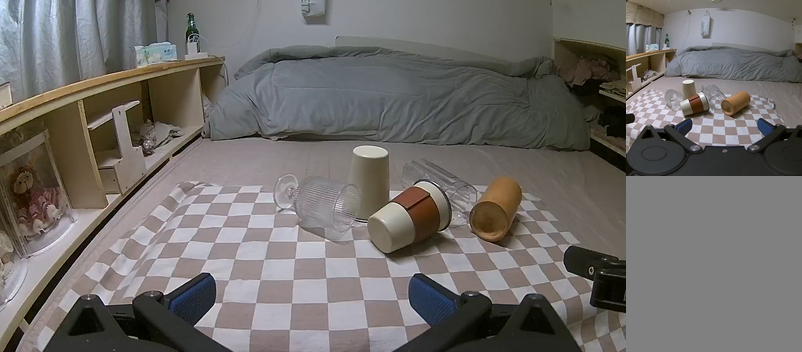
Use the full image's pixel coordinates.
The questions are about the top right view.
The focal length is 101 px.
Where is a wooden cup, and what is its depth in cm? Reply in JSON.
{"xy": [735, 102], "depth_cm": 37.2}
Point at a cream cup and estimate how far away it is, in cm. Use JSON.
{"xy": [689, 88], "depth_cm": 41.6}
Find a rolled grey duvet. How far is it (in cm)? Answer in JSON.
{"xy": [734, 65], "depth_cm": 107.7}
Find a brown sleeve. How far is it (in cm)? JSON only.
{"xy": [695, 104], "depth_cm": 35.4}
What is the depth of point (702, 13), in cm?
107.2
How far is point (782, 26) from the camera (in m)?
1.160
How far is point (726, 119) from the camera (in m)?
0.365
